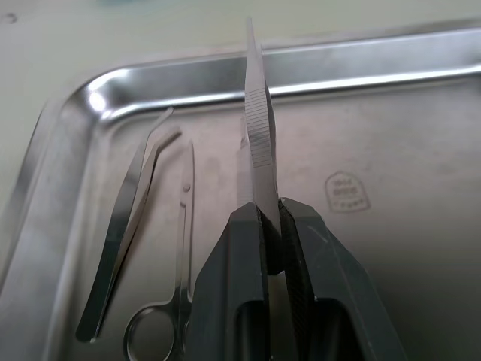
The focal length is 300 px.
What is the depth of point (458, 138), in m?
0.154
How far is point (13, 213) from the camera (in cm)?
12.3
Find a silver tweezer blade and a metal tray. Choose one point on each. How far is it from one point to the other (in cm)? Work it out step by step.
Silver tweezer blade: at (134, 189), depth ≈ 14.8 cm
Metal tray: at (378, 110), depth ≈ 16.9 cm
Gap in the image plane ≈ 14.0 cm
Depth gap = 16.9 - 14.8 = 2.1 cm
Total distance = sqrt(gap in the image plane^2 + depth gap^2) = sqrt(14.0^2 + 2.1^2) = 14.2 cm
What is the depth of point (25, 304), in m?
0.109
